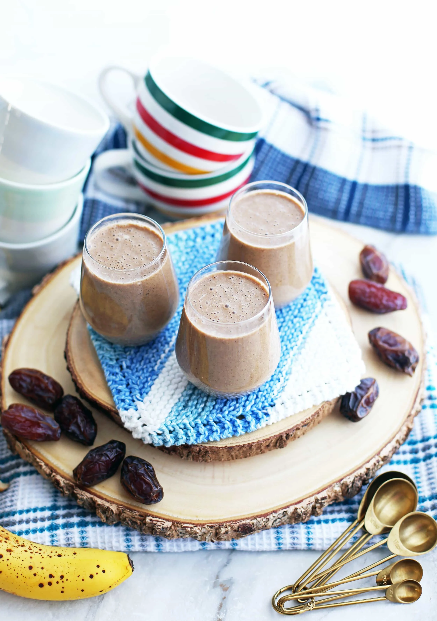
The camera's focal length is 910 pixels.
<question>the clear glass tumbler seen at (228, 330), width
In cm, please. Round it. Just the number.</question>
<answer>9</answer>
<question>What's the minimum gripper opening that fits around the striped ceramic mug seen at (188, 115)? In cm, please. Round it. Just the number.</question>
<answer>9</answer>
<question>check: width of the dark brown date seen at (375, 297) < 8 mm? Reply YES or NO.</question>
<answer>NO.</answer>
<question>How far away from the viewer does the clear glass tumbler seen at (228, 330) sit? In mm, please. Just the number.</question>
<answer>573</answer>
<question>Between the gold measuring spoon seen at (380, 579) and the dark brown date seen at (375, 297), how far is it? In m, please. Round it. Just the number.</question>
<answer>0.21</answer>
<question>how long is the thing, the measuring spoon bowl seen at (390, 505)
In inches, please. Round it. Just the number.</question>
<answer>2</answer>
